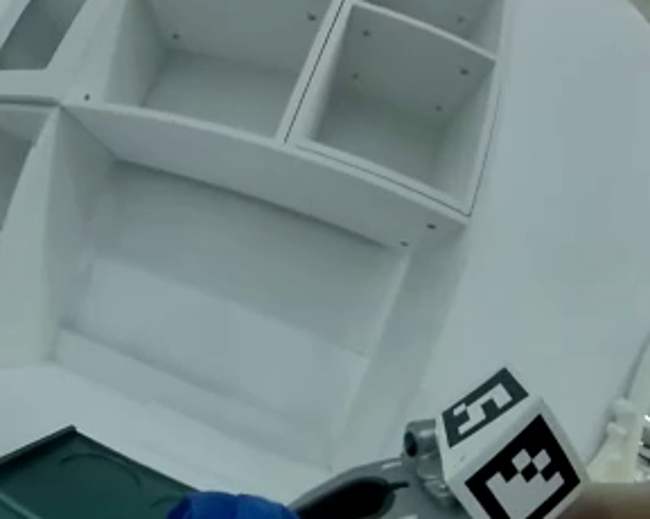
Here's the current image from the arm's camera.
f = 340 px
- depth at the point at <240, 66>: 791 millimeters
- straight-line distance the point at <416, 292> to the point at <28, 366>: 789 millimeters
- the point at <495, 438> depth: 146 millimeters
- depth reading for the point at <493, 199>: 547 millimeters
